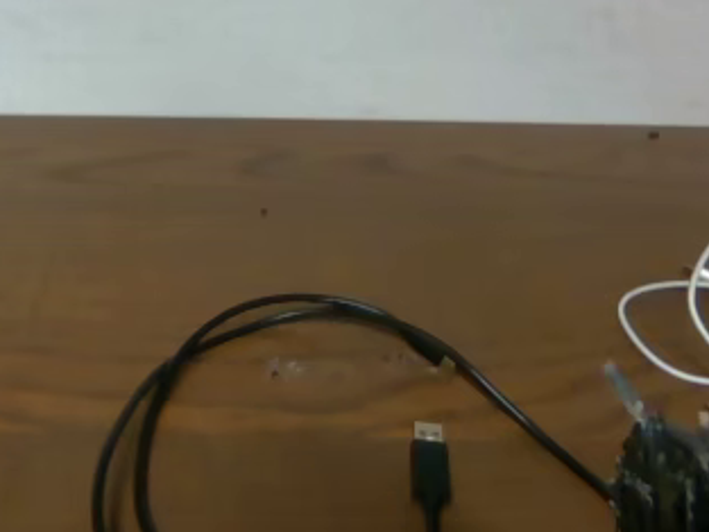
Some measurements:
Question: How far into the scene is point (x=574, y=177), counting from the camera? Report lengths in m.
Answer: 0.564 m

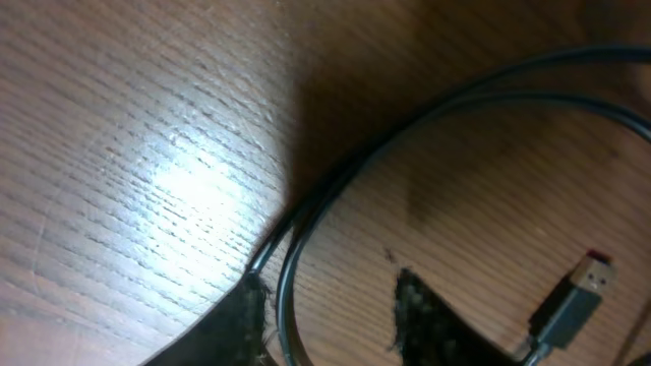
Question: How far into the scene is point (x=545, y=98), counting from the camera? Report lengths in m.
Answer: 0.104 m

